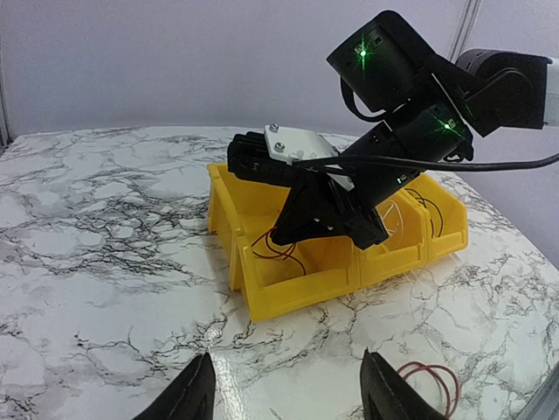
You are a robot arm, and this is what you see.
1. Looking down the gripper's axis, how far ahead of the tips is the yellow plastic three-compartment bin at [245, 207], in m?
0.289 m along the approach axis.
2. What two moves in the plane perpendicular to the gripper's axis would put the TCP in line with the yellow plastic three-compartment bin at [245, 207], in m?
Move 0.053 m to the left and 0.062 m down.
